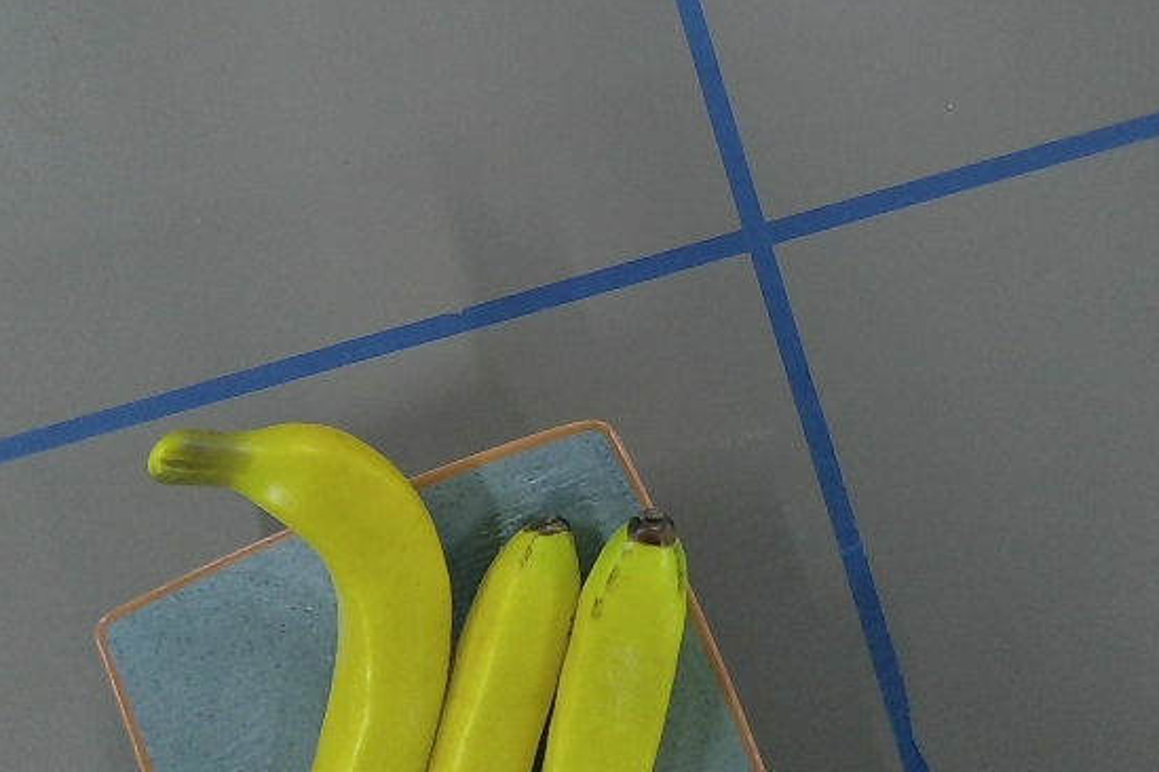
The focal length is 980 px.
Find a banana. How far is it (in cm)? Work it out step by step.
Pixel: (516, 631)
Opposite edges: (457, 654), (555, 679)
Size in pixels = √((555 - 457)² + (679 - 654)²) = 101 px
True size ≈ 3.7 cm
Distance = focal length · true size / size in pixels = 980 · 3.7 / 101 = 35.9 cm
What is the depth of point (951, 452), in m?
0.416
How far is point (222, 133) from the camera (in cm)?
44.1
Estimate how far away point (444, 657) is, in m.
0.353
